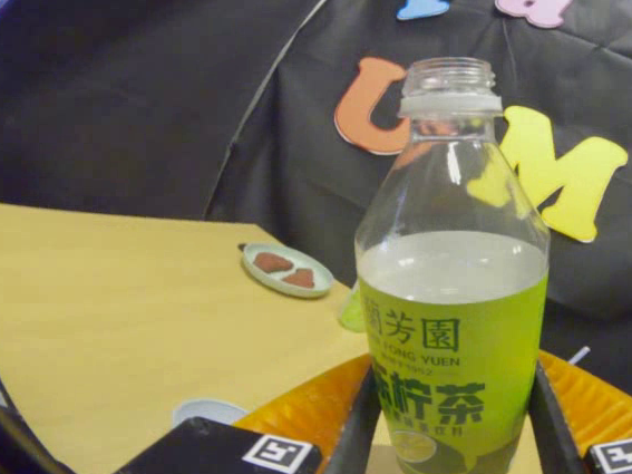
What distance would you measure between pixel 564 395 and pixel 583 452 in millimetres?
33

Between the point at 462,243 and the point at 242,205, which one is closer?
the point at 462,243

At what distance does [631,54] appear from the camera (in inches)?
21.29

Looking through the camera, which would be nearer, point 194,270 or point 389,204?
point 389,204

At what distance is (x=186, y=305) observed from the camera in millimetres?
565

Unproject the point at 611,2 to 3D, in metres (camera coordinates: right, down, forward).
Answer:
(0.766, -0.814, 0.553)

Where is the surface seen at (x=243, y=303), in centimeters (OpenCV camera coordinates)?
(-14.2, 13.8, 65.0)

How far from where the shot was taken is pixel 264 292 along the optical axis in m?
0.725

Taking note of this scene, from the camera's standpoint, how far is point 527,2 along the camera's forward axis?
693 millimetres

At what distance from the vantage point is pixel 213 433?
83 millimetres

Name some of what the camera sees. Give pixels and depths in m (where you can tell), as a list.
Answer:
- bottle (453,294): 0.086 m
- small dish (287,269): 0.821 m
- desk (115,306)

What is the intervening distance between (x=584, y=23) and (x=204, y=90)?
3.856ft

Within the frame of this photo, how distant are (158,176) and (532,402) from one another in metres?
1.212

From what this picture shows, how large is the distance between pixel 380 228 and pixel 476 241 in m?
0.028

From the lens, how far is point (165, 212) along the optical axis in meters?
1.177

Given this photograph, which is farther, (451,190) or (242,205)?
(242,205)

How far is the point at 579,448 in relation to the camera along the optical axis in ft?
0.192

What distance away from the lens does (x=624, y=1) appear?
1.720ft
